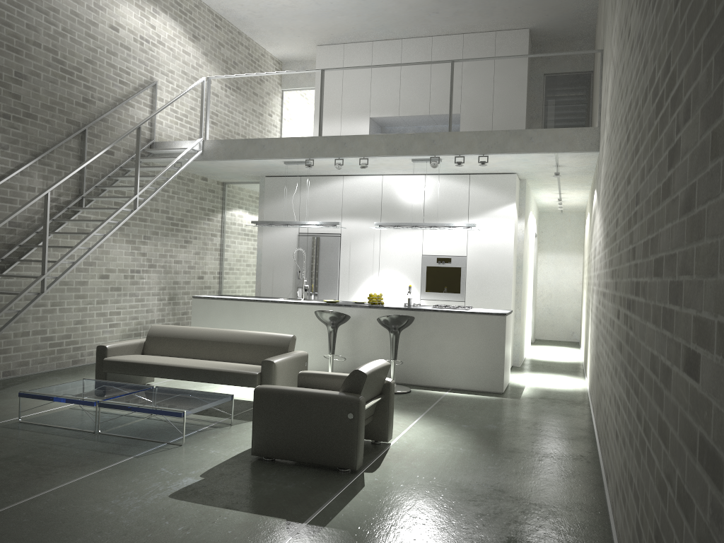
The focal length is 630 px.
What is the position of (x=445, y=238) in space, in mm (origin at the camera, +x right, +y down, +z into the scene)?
(1303, -511, 9752)

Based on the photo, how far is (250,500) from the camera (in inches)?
149

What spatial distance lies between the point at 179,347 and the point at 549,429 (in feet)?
13.1

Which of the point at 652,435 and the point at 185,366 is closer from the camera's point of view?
the point at 652,435

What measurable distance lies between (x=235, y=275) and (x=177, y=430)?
648 cm

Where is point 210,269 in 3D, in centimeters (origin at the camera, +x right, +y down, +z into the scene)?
(-276, -5, 1142)

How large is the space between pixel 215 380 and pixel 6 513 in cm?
271

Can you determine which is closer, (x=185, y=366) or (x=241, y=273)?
(x=185, y=366)

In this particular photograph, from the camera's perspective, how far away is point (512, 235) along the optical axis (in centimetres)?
944

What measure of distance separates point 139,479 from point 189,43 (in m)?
8.40

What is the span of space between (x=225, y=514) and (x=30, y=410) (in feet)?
10.7

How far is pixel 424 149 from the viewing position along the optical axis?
8.34 meters

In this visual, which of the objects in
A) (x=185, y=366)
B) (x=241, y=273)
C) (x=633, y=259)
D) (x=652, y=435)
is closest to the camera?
(x=652, y=435)

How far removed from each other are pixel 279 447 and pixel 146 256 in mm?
6033

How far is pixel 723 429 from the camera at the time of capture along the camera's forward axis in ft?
4.08

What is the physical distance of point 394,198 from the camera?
10.0m

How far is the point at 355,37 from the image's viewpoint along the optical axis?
12283 millimetres

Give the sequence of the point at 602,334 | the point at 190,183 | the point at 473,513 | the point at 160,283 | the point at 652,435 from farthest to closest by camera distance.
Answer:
the point at 190,183
the point at 160,283
the point at 602,334
the point at 473,513
the point at 652,435

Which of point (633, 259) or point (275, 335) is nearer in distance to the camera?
point (633, 259)

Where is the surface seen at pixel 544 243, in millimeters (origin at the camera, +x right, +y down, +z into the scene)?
(4288, -658, 14767)

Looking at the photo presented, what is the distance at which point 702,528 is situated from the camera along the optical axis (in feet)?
4.57

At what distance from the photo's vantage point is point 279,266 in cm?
1064

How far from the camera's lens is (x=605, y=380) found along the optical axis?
16.0 feet
